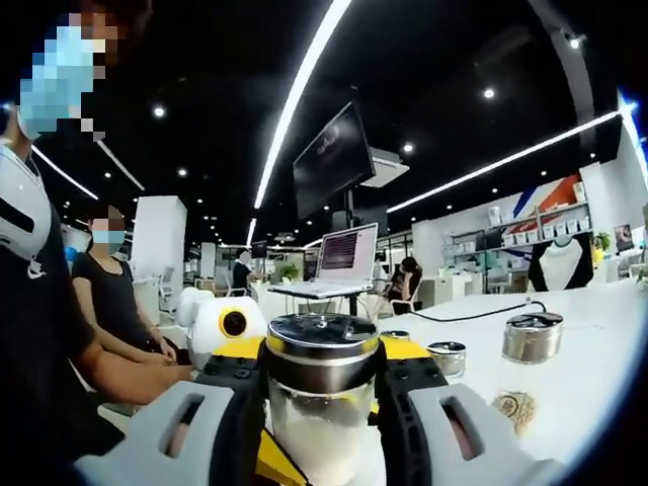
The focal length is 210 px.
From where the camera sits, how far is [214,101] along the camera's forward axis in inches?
81.18

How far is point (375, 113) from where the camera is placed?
8.204 feet

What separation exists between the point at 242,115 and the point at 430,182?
12.984 ft

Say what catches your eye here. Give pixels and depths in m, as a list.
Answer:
- steel lid [321,349]: 0.079 m

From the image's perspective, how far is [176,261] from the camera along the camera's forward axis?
404.6cm

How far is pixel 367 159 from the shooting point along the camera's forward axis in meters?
0.679

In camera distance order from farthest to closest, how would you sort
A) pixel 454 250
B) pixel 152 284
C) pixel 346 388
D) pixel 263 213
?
pixel 263 213 > pixel 454 250 > pixel 152 284 > pixel 346 388

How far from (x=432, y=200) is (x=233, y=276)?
486.1 centimetres

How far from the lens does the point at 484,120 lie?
2.107 metres

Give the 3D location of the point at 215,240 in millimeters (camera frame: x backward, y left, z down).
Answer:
(-5936, 3255, -68)

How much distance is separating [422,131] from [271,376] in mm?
3537

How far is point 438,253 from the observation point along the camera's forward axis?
4.899 m

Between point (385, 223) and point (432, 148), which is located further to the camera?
point (432, 148)

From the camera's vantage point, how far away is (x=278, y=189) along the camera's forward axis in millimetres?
4732

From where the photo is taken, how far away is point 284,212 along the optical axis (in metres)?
5.711

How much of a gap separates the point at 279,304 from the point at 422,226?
183.09 inches

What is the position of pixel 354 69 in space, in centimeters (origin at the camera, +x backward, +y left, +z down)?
(-177.8, -36.1, -192.5)

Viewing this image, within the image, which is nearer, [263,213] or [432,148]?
[432,148]
